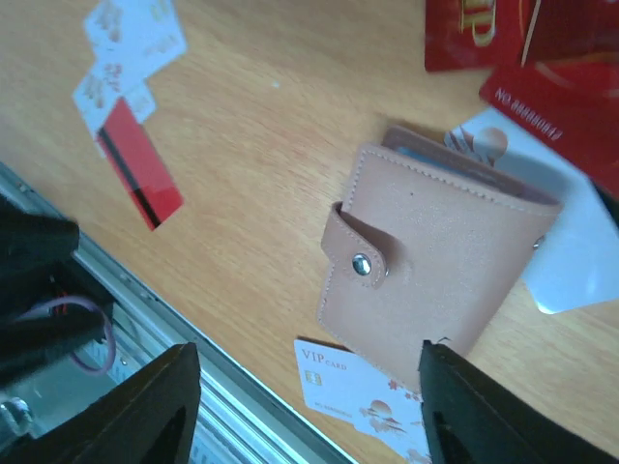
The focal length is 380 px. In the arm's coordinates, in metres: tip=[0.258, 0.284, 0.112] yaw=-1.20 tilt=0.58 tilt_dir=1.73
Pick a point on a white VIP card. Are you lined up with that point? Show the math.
White VIP card: at (342, 386)
Spot straight below the gripper: (413, 256)
Error right in the image ~ -0.042 m
Error up in the image ~ -0.104 m
Image right, in the arm's axes = (cos(yaw), sin(yaw)) = (cos(-1.20), sin(-1.20)) = (0.362, -0.932)
Image up, in the arm's axes = (-sin(yaw), cos(yaw)) = (0.932, 0.362)
Move = error right * image right + error up * image up = -0.042 * (0.362, -0.932) + (-0.104) * (0.932, 0.362) = (-0.112, 0.001) m
New position = tip + move = (0.258, 0.284) + (-0.112, 0.001) = (0.146, 0.285) m
Distance to move = sqrt((-0.112)**2 + 0.001**2) = 0.112 m
Lined up (within 0.02 m)? 0.112 >= 0.02, so no
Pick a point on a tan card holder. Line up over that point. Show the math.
Tan card holder: at (432, 234)
Spot straight below the gripper: (413, 256)
Error right in the image ~ 0.008 m
Error up in the image ~ 0.011 m
Image right, in the arm's axes = (cos(yaw), sin(yaw)) = (cos(-1.20), sin(-1.20)) = (0.362, -0.932)
Image up, in the arm's axes = (-sin(yaw), cos(yaw)) = (0.932, 0.362)
Move = error right * image right + error up * image up = 0.008 * (0.362, -0.932) + 0.011 * (0.932, 0.362) = (0.013, -0.003) m
New position = tip + move = (0.258, 0.284) + (0.013, -0.003) = (0.271, 0.281) m
Distance to move = sqrt(0.013**2 + (-0.003)**2) = 0.013 m
Already lined up (within 0.02 m)? 0.013 < 0.02, so yes
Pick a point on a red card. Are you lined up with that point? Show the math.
Red card: at (123, 140)
Spot straight below the gripper: (413, 256)
Error right in the image ~ -0.222 m
Error up in the image ~ 0.035 m
Image right, in the arm's axes = (cos(yaw), sin(yaw)) = (cos(-1.20), sin(-1.20)) = (0.362, -0.932)
Image up, in the arm's axes = (-sin(yaw), cos(yaw)) = (0.932, 0.362)
Move = error right * image right + error up * image up = -0.222 * (0.362, -0.932) + 0.035 * (0.932, 0.362) = (-0.048, 0.220) m
New position = tip + move = (0.258, 0.284) + (-0.048, 0.220) = (0.210, 0.504) m
Distance to move = sqrt((-0.048)**2 + 0.220**2) = 0.225 m
Lined up (within 0.02 m)? 0.225 >= 0.02, so no
